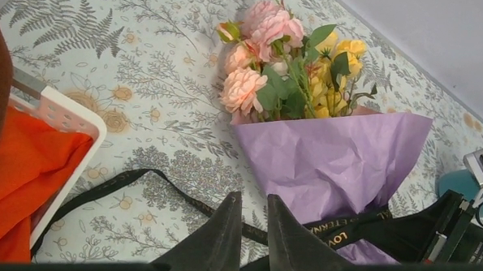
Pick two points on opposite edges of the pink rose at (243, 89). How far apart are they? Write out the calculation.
Physical span ≈ 5.9 cm
Endpoints: (240, 112), (247, 67)
Apparent span = √((247 − 240)² + (112 − 67)²) = 46 px
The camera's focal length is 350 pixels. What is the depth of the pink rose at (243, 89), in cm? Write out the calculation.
Distance = focal length × physical span ÷ apparent span = 350 × 5.9 ÷ 46 = 44.9 cm
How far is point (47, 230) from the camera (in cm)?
33.7
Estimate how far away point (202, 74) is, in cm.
48.9
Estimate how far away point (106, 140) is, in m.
0.40
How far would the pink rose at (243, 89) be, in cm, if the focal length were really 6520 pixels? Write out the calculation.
Distance = focal length × physical span ÷ apparent span = 6520 × 5.9 ÷ 46 = 836.3 cm
